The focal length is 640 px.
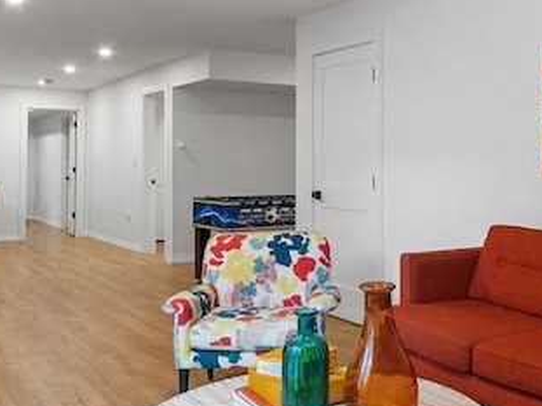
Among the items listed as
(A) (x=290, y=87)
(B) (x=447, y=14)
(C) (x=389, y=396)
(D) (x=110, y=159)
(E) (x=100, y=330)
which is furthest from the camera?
(D) (x=110, y=159)

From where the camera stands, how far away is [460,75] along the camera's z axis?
12.6ft

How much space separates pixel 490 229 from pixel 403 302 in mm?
640

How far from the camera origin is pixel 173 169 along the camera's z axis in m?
7.86

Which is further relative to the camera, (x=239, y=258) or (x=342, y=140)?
(x=342, y=140)

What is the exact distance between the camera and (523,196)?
346 cm

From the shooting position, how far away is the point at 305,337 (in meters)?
1.67

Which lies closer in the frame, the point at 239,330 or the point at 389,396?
the point at 389,396

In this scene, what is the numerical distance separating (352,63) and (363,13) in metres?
0.38

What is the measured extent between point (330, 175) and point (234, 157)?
3361 mm

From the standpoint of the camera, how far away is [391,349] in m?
1.66

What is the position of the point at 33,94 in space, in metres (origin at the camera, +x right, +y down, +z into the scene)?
(-3.66, -1.71, 10.41)

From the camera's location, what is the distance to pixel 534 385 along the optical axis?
91.3 inches

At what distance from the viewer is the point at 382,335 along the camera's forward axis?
5.46 ft

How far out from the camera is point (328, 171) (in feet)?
16.8

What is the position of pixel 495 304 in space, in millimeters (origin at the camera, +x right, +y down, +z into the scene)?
(1127, 506, 3155)

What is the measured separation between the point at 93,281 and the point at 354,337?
3.33m

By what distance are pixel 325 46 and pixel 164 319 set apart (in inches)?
97.0

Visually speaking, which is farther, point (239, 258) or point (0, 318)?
point (0, 318)

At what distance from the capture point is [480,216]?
147 inches

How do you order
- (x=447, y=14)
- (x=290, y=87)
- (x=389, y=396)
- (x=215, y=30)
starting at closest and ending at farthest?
(x=389, y=396) < (x=447, y=14) < (x=215, y=30) < (x=290, y=87)

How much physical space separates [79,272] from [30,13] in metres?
3.02

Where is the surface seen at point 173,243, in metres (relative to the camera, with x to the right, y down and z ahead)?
(-1.14, 0.47, 7.90)
